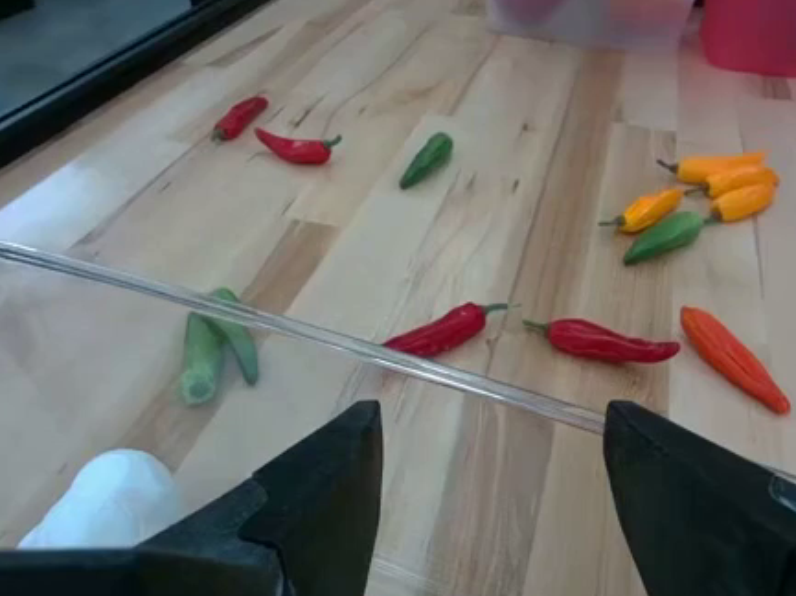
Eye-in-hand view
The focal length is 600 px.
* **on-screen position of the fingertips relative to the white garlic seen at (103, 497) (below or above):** above
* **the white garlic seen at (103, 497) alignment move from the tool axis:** 9.6 cm to the left, then 3.7 cm down
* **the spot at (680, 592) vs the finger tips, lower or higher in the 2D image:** lower
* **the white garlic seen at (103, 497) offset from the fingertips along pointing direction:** 3.0 cm
